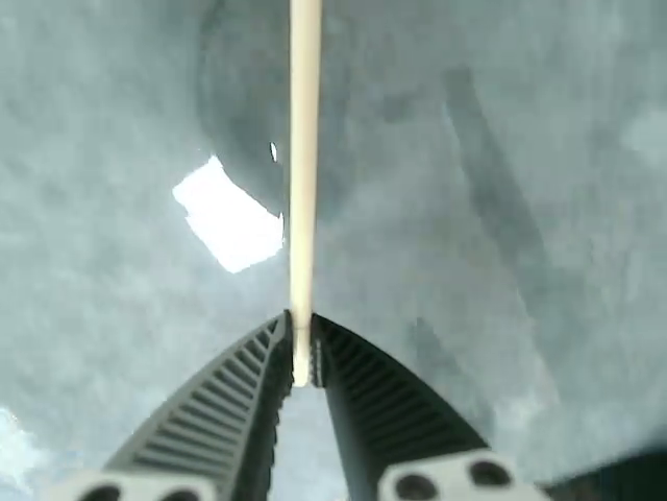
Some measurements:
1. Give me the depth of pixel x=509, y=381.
19.5 cm
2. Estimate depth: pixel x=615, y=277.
16.4 cm
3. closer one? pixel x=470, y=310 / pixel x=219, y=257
pixel x=219, y=257
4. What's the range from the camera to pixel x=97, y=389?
17.6 cm
